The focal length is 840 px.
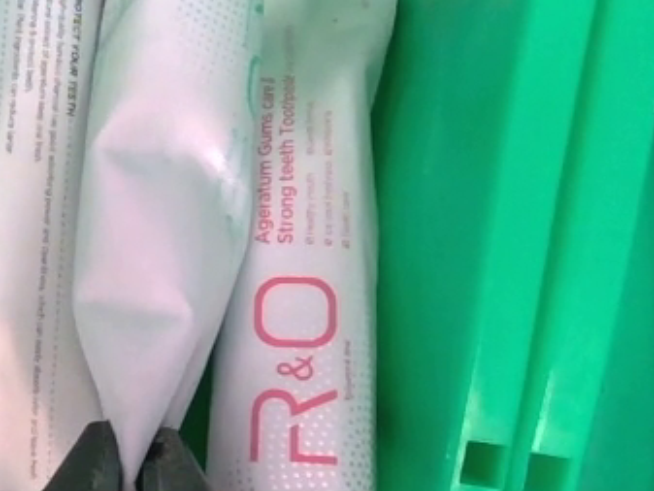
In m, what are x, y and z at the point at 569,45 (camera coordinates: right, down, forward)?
(0.035, -0.029, 0.140)

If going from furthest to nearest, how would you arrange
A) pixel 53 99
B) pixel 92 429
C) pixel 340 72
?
pixel 340 72
pixel 53 99
pixel 92 429

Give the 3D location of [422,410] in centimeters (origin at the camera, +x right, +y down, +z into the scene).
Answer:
(1.5, 2.8, 14.5)

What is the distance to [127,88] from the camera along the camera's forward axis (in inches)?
5.84

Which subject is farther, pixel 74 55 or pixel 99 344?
pixel 74 55

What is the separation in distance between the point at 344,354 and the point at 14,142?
0.237 ft

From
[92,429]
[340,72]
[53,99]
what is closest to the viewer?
[92,429]

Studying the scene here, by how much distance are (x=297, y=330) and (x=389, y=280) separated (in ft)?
0.081

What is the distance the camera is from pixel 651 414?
22.8cm

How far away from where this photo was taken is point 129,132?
0.145 meters

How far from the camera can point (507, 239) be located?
13.8cm

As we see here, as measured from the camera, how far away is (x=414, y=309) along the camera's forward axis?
157mm

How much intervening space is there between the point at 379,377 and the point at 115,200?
0.060 m

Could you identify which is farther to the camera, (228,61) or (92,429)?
(228,61)

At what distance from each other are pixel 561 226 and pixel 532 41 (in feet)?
0.092

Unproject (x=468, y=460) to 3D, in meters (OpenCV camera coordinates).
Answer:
(0.022, 0.034, 0.136)

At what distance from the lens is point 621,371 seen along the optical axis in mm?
227

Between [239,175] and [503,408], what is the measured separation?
2.32 inches

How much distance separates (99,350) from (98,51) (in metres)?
0.059

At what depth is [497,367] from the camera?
5.34 inches

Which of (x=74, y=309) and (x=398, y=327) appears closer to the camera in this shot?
(x=74, y=309)

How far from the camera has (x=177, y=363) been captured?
0.440 ft

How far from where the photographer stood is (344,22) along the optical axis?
0.653 ft
